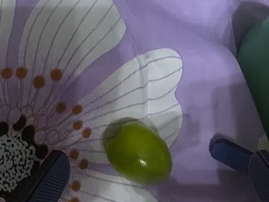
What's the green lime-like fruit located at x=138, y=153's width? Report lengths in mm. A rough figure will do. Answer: 32
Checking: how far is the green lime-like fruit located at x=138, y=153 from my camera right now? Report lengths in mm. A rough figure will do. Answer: 129
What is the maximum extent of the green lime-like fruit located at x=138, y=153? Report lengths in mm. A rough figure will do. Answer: 48
